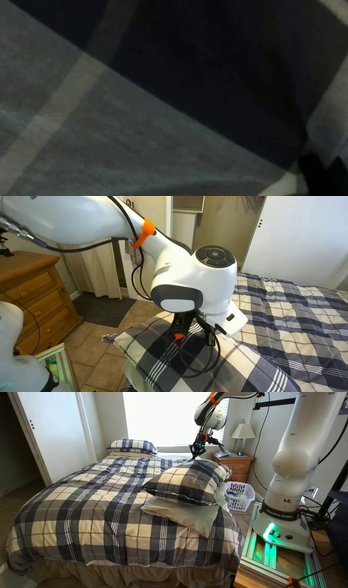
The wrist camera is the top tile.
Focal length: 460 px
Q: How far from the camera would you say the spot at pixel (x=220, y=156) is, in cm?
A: around 16.4 centimetres
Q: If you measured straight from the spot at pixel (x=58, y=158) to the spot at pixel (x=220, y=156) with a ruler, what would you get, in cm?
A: around 5.6 centimetres
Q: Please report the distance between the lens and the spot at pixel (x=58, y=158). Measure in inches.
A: around 6.5 inches
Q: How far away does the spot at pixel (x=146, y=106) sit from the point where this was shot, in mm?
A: around 158 millimetres
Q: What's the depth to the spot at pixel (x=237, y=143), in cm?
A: around 16.1 centimetres
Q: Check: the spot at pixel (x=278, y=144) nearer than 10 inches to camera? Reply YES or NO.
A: YES
